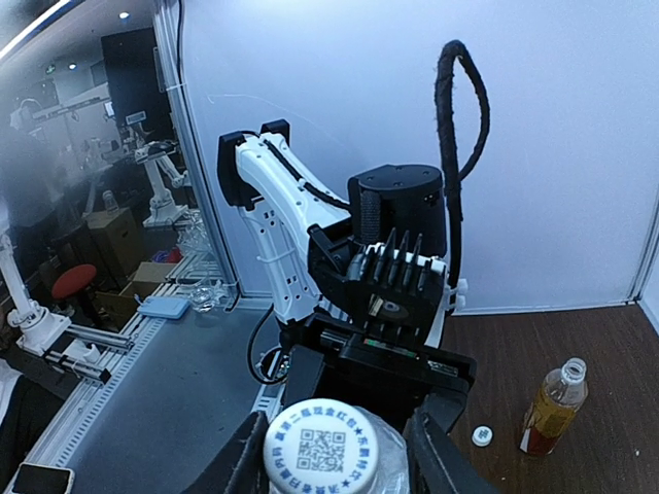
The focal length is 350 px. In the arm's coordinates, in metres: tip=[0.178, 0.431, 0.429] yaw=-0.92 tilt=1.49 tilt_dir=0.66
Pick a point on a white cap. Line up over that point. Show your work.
White cap: pixel (321, 442)
Where the gripper would land: (340, 431)
Gap right in the picture ≈ -0.003 m
Gap up in the picture ≈ -0.012 m
Picture right, in the arm's axes = (cos(yaw), sin(yaw)) = (cos(-0.92), sin(-0.92)) = (0.606, -0.796)
Picture up, in the arm's axes = (-sin(yaw), cos(yaw)) = (0.796, 0.606)
Move = gap right × picture right + gap up × picture up = -0.003 × (0.606, -0.796) + (-0.012) × (0.796, 0.606) = (-0.011, -0.005) m
New position = tip + move = (0.178, 0.431) + (-0.011, -0.005) = (0.167, 0.426) m
Length of the move = √((-0.011)² + (-0.005)²) = 0.012 m
Lined up before the move (within 0.02 m)? 0.012 < 0.02, so yes
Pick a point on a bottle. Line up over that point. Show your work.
Bottle: pixel (561, 395)
Where the gripper would land: (340, 431)
Gap right in the picture ≈ 0.247 m
Gap up in the picture ≈ 0.154 m
Picture right, in the arm's axes = (cos(yaw), sin(yaw)) = (cos(-0.92), sin(-0.92)) = (0.606, -0.796)
Picture up, in the arm's axes = (-sin(yaw), cos(yaw)) = (0.796, 0.606)
Move = gap right × picture right + gap up × picture up = 0.247 × (0.606, -0.796) + 0.154 × (0.796, 0.606) = (0.272, -0.103) m
New position = tip + move = (0.178, 0.431) + (0.272, -0.103) = (0.450, 0.328) m
Length of the move = √(0.272² + (-0.103)²) = 0.291 m
Lined up before the move (within 0.02 m)? 0.291 ≥ 0.02, so no
